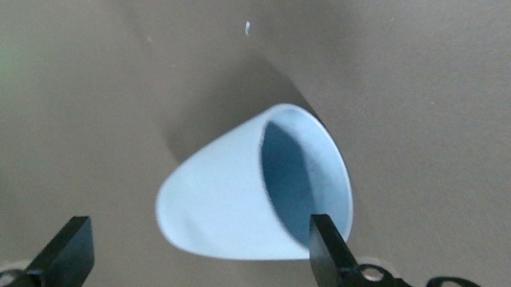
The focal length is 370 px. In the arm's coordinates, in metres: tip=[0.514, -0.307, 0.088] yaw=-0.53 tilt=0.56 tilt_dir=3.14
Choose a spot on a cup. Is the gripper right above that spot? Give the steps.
Cup: at (240, 200)
Where the gripper would land: (230, 205)
Gap right in the image: about 0.006 m
Gap up in the image: about 0.006 m
Image right, in the arm's axes = (cos(yaw), sin(yaw)) = (cos(-0.53), sin(-0.53)) = (0.863, -0.506)
Image up, in the arm's axes = (-sin(yaw), cos(yaw)) = (0.506, 0.863)
Move = gap right * image right + gap up * image up = 0.006 * (0.863, -0.506) + 0.006 * (0.506, 0.863) = (0.008, 0.002) m
Goal = tip + move = (0.514, -0.307) + (0.008, 0.002) = (0.522, -0.305) m
Distance to move = sqrt(0.008^2 + 0.002^2) = 0.008 m
Lined up (within 0.02 m)? 0.008 < 0.02, so yes
